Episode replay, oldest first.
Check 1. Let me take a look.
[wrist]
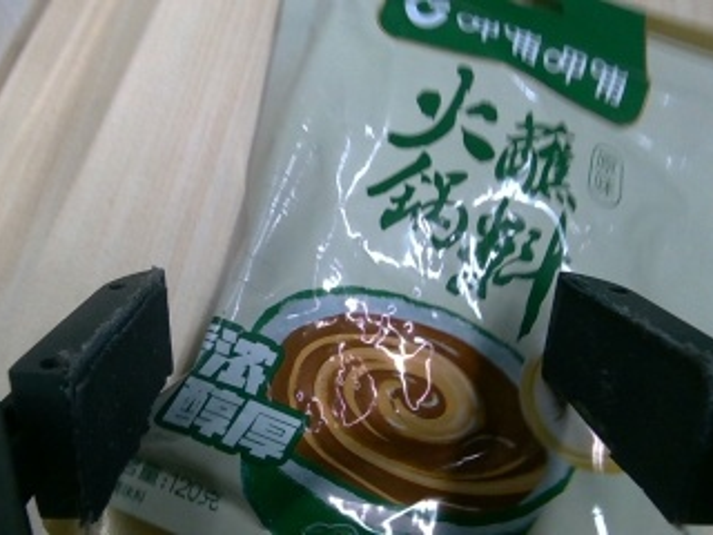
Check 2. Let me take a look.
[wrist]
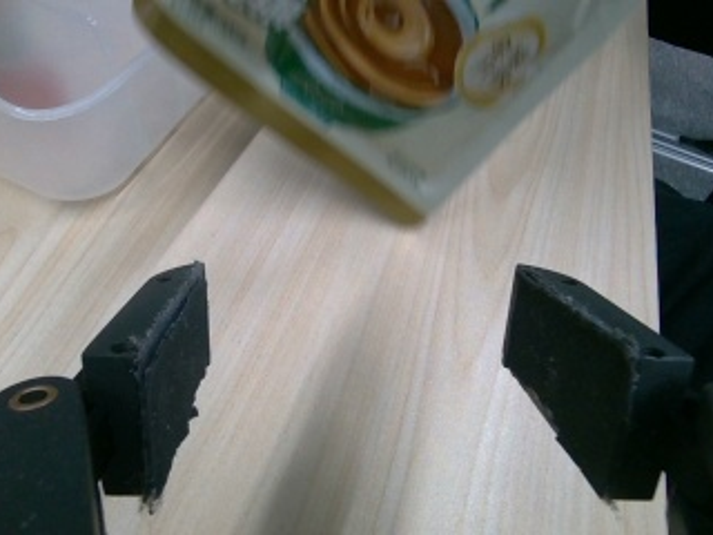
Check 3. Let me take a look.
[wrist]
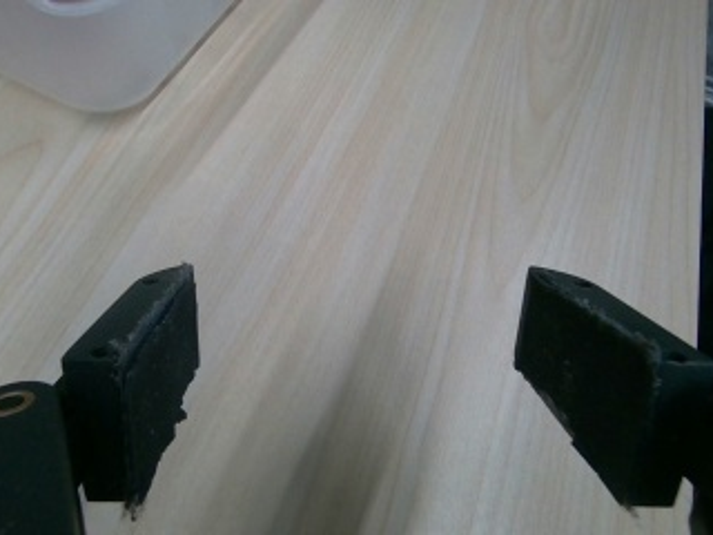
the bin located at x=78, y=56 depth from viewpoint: 13.7 centimetres
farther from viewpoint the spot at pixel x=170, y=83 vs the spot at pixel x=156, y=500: the spot at pixel x=170, y=83
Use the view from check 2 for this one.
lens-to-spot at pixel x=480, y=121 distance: 16.6 centimetres
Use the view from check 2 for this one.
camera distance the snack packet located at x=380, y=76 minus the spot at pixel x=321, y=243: -3.1 centimetres
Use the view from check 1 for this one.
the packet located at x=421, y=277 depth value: 9.9 centimetres
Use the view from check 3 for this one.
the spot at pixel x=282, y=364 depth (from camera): 14.5 centimetres
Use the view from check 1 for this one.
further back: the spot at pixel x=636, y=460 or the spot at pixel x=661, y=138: the spot at pixel x=661, y=138
